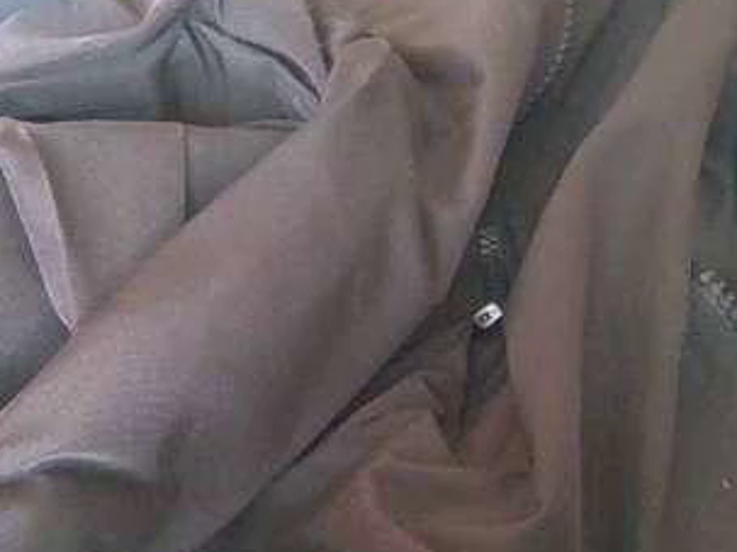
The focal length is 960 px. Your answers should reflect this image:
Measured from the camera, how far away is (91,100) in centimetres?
25.9

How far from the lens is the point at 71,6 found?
27.0 cm

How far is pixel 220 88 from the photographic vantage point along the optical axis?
0.269m

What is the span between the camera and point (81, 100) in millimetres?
258

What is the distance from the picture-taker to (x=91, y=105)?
0.259 meters
